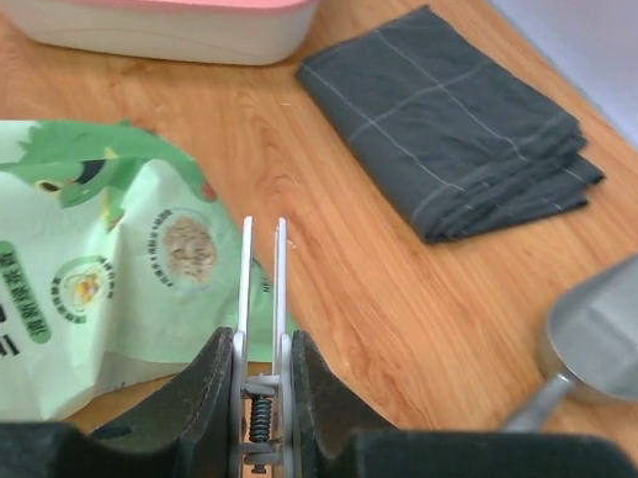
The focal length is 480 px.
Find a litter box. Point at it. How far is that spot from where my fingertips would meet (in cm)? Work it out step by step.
Where the fingertips would meet: pixel (266, 343), depth ~ 14.9 cm
Litter box: pixel (209, 25), depth ~ 43.5 cm
Ahead = object depth - fingertip depth = 43.5 - 14.9 = 28.6 cm
Right of the fingertips ~ -6.4 cm
Down from the fingertips ~ -25.2 cm
Distance = sqrt(ahead**2 + right**2 + down**2) = sqrt(28.6**2 + (-6.4)**2 + (-25.2)**2) = 38.7 cm
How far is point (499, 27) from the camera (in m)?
0.55
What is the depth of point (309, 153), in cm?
43.7
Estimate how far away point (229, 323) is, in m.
0.30
